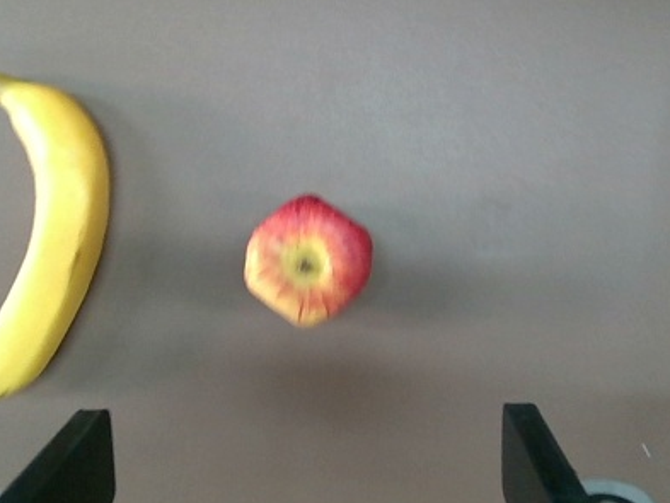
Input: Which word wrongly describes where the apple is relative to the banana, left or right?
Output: left
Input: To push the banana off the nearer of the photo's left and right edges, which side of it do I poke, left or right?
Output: right
